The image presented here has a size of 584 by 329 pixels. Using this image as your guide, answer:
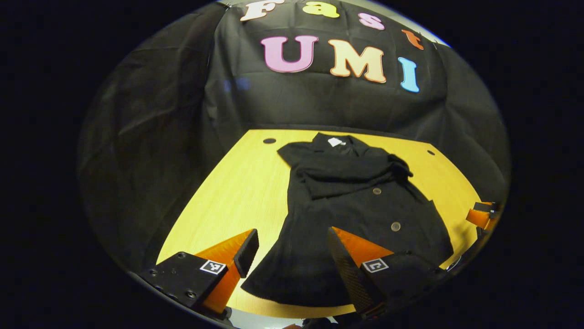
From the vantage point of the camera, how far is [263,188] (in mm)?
328

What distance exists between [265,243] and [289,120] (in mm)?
758

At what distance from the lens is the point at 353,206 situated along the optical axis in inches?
10.15

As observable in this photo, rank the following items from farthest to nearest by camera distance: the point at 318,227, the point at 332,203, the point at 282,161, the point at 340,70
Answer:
the point at 340,70 > the point at 282,161 > the point at 332,203 > the point at 318,227

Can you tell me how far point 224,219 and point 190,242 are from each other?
97mm

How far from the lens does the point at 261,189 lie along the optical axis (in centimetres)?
32.7

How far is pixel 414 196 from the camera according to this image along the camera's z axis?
252 millimetres

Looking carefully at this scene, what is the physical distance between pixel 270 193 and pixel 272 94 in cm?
66.7

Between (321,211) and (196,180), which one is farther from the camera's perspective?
(196,180)

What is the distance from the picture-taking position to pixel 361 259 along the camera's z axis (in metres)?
0.070

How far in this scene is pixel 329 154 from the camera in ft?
1.372

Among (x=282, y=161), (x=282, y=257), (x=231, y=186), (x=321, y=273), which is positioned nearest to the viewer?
(x=321, y=273)

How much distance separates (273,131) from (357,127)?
0.520 meters

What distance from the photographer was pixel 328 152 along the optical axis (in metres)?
0.446

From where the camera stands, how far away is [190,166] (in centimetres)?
57.2

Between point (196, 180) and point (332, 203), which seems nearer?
point (332, 203)

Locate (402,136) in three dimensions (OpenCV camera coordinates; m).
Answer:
(0.734, -0.223, 0.733)

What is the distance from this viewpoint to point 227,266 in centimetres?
6.3

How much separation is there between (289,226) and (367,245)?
0.544 feet

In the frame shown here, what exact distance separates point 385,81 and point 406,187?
72.5 cm

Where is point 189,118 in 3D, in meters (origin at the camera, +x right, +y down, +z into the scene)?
(-0.492, -0.262, 0.533)

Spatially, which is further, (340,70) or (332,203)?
(340,70)

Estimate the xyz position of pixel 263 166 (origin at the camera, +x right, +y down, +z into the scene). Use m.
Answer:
(-0.081, 0.000, 0.412)
